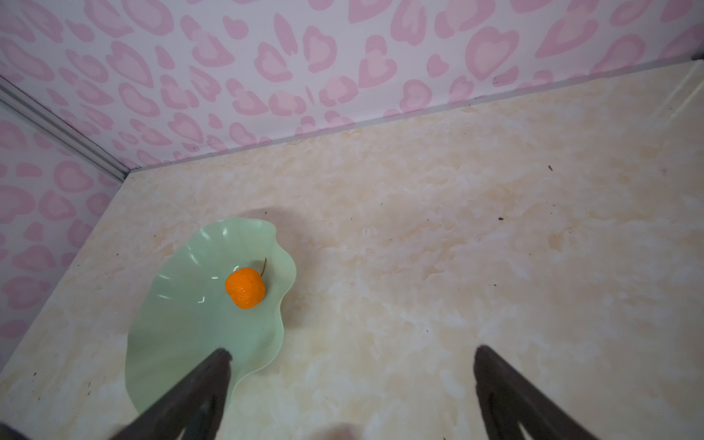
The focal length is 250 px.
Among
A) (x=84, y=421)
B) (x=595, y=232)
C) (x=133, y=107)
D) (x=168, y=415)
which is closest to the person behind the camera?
(x=168, y=415)

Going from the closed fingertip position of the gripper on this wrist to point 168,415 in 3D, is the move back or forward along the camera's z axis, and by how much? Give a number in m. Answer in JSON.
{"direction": "back", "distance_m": 0.029}

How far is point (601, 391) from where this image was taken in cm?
21.1

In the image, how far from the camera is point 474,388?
0.236 metres

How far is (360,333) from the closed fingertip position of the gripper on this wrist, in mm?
209

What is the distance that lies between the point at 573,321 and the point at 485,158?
8.31 inches

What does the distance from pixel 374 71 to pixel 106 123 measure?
61.4 cm

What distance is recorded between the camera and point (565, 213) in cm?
28.9

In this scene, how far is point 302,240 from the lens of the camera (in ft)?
1.238

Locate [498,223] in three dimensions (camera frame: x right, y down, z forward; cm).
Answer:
(18.5, 0.4, 30.6)

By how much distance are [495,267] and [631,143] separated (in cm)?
23.4

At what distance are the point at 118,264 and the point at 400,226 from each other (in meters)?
0.539

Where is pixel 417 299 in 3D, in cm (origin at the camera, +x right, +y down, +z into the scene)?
(8.0, 8.7, 29.0)

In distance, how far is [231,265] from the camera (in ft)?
1.223

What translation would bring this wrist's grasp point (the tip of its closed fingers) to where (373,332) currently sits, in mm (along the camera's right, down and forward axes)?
(28, 71, 192)

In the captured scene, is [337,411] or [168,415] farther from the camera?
[337,411]

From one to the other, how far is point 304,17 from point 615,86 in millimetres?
459

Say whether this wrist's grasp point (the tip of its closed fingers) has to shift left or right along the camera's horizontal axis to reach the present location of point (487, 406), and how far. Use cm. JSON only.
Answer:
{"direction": "right", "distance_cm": 4.8}

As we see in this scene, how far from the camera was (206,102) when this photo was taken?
0.498 m

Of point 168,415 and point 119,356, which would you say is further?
point 119,356

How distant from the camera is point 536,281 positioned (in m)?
0.264

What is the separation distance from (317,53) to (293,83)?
2.81 inches

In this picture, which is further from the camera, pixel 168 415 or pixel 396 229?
pixel 396 229

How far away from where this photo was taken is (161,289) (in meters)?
0.340

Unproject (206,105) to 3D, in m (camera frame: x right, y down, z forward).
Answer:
(-0.291, -0.218, 0.502)

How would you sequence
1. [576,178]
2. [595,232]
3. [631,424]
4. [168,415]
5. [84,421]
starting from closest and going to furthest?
[168,415] → [631,424] → [595,232] → [576,178] → [84,421]

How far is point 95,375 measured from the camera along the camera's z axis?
36.7 centimetres
